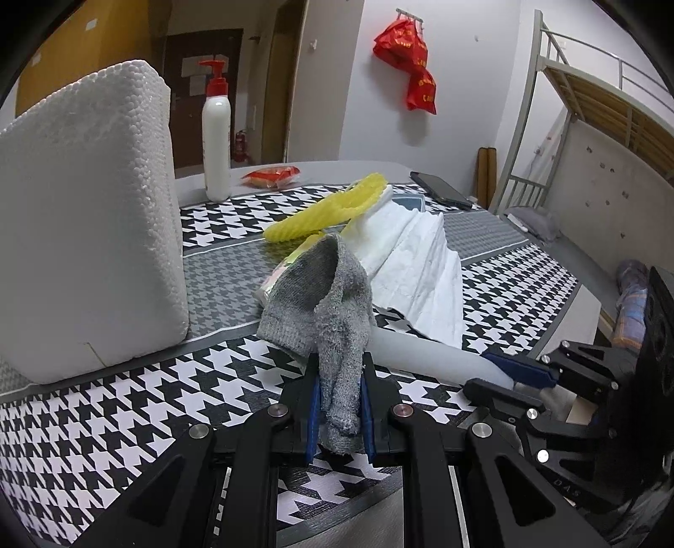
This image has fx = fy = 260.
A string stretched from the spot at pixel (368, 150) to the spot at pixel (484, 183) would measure 49.4 inches.
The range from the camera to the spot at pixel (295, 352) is 4.5 inches.
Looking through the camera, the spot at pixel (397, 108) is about 47.5 inches away.
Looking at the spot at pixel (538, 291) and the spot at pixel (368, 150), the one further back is the spot at pixel (368, 150).
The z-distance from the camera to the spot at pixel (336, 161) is 20.5 inches.
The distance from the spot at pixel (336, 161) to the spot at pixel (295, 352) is 20.3 inches.
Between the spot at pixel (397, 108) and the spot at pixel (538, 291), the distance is 56.5 inches.
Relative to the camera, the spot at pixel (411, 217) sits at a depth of 9.4 inches.
